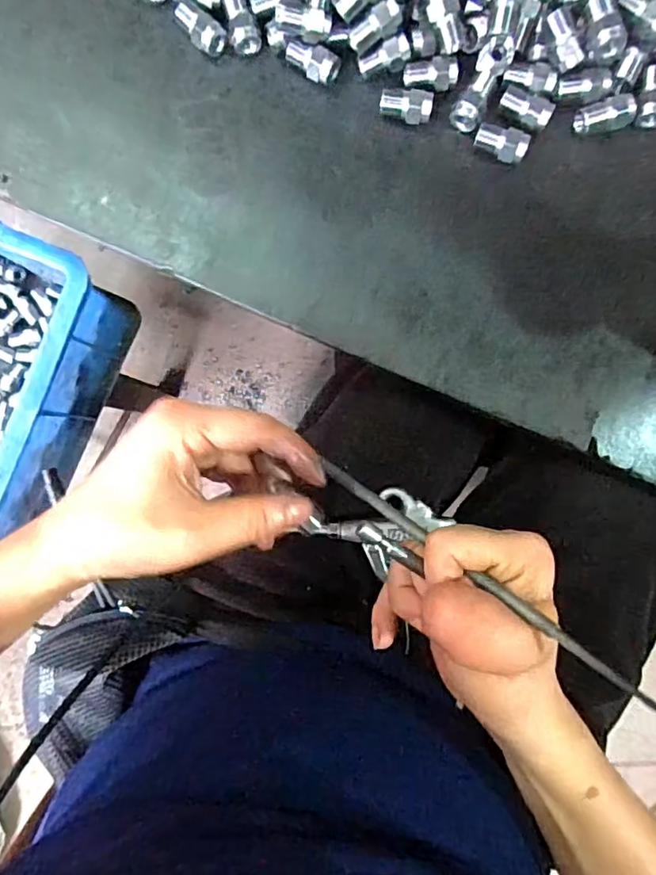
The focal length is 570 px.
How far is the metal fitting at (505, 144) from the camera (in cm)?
31.5
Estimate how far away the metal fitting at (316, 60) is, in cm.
32.0
